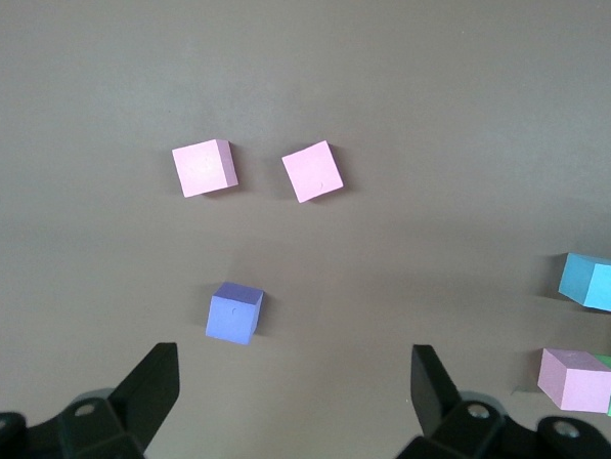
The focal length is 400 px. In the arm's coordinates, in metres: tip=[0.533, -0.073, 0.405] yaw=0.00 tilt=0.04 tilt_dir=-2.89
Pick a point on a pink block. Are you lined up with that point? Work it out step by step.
Pink block: pixel (310, 167)
Where the gripper would land: (325, 232)
Offset right in the picture ≈ -0.015 m
Offset up in the picture ≈ 0.091 m
Picture right, in the arm's axes = (cos(yaw), sin(yaw)) = (cos(0.00), sin(0.00)) = (1.000, 0.000)
Picture up, in the arm's axes = (-sin(yaw), cos(yaw)) = (0.000, 1.000)
Move = offset right × picture right + offset up × picture up = -0.015 × (1.000, 0.000) + 0.091 × (0.000, 1.000) = (-0.015, 0.091) m
New position = tip + move = (0.533, -0.073) + (-0.015, 0.091) = (0.518, 0.018) m
Length of the move = √((-0.015)² + 0.091²) = 0.092 m
Lined up (within 0.02 m)? 0.092 ≥ 0.02, so no
